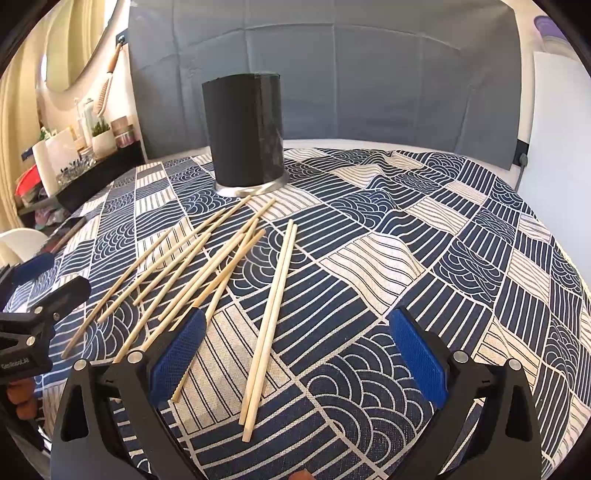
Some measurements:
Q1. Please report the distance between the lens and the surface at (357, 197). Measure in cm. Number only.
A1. 28.0

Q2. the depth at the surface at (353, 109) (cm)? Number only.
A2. 45.6

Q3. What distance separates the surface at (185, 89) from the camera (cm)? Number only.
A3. 44.2

